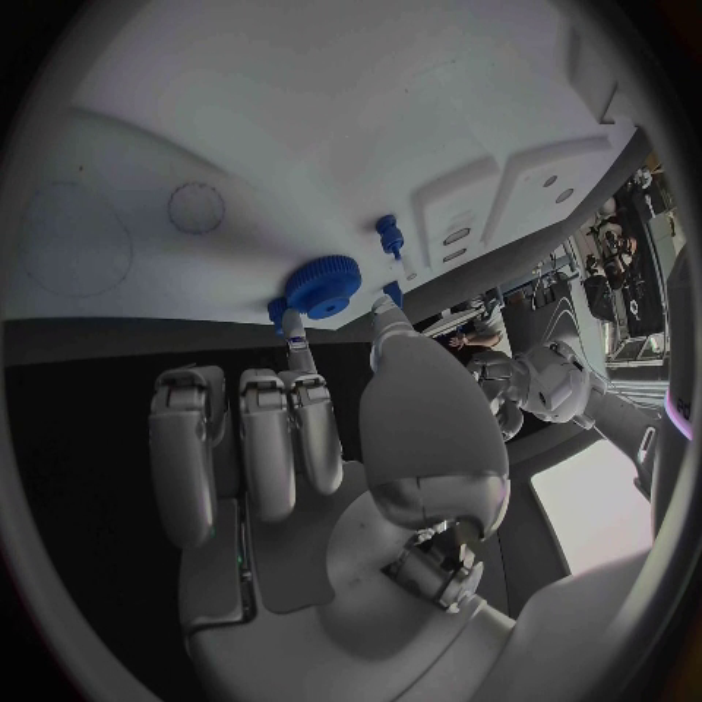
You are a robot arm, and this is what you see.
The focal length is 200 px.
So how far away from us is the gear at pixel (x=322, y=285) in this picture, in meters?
About 0.13 m from the camera.
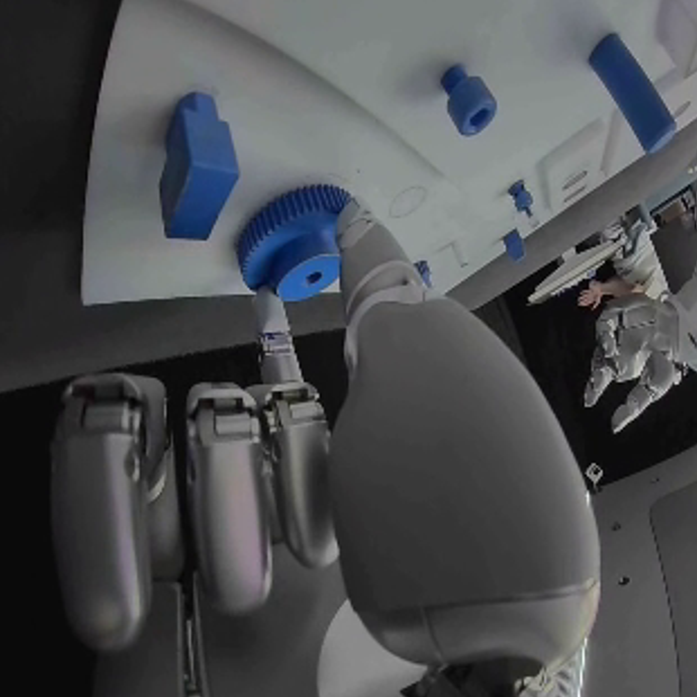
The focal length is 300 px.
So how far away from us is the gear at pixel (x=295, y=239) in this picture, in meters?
About 0.13 m from the camera.
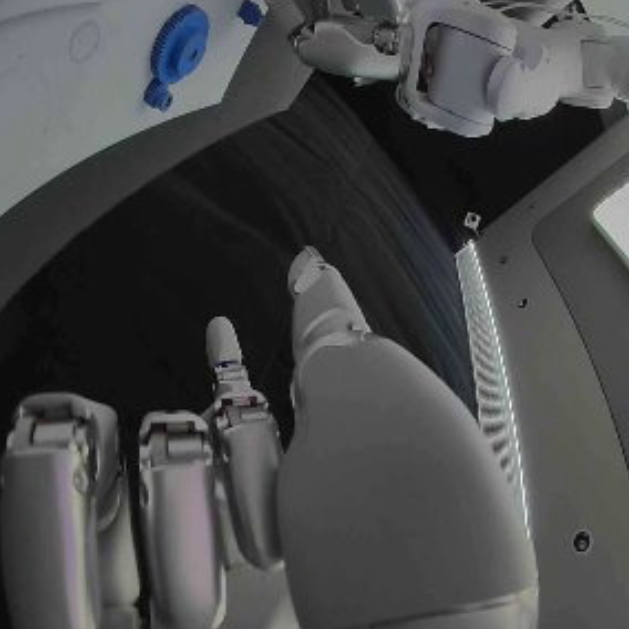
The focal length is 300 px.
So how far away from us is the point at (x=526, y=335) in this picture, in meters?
About 1.73 m from the camera.
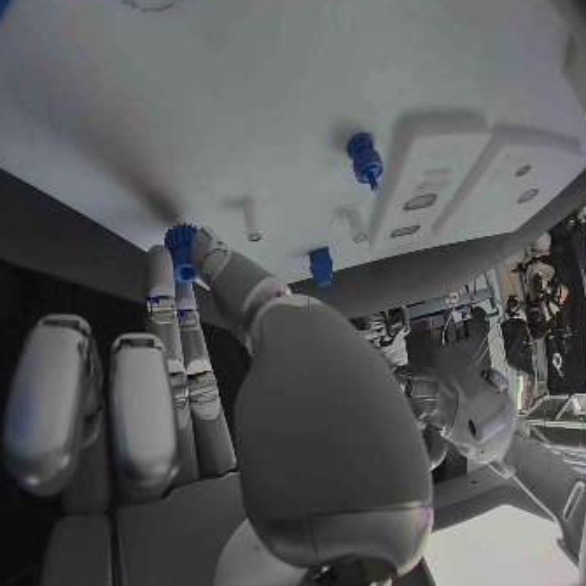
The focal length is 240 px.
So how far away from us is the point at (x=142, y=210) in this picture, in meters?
About 0.11 m from the camera.
